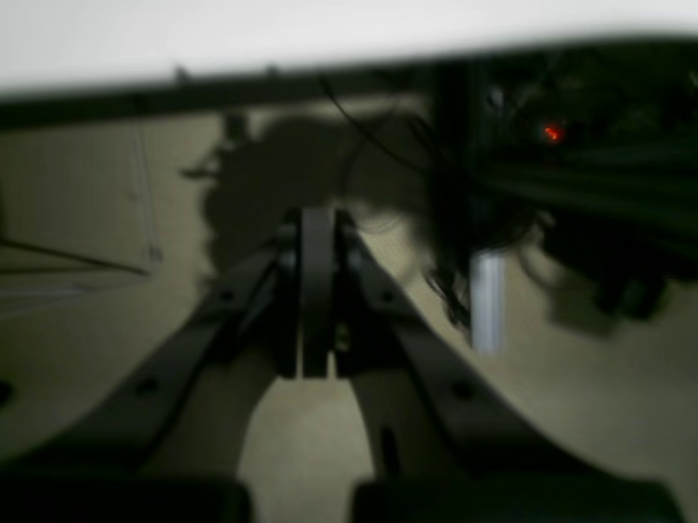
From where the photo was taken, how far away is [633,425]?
31.25 inches

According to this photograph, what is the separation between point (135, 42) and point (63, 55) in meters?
0.03

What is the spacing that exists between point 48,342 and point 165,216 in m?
0.35

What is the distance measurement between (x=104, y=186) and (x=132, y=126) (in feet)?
0.37

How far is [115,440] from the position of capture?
0.05 m

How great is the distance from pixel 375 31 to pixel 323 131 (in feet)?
1.68

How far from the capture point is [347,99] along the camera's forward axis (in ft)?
2.00

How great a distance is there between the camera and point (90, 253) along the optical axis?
65.8cm

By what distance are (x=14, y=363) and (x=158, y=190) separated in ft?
1.52

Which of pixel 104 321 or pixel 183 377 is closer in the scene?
pixel 183 377

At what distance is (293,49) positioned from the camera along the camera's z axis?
0.425ft

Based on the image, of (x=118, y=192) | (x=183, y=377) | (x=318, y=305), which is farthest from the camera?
(x=118, y=192)

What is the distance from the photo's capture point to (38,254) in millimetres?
655

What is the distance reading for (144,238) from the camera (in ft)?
2.15

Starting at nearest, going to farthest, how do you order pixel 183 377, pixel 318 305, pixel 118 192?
pixel 183 377 → pixel 318 305 → pixel 118 192

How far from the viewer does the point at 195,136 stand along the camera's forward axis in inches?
24.29

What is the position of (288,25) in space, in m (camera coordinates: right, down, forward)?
(-0.020, -0.077, 0.128)

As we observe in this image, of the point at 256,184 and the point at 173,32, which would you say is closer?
the point at 173,32

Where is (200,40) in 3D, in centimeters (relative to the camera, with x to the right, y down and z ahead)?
(-5.0, -7.4, 12.9)

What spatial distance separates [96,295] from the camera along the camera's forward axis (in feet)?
2.22

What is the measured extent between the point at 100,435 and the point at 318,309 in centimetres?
5.7

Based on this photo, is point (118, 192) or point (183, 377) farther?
point (118, 192)

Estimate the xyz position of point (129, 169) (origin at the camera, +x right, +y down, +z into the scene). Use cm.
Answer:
(-36.3, -15.2, 62.5)
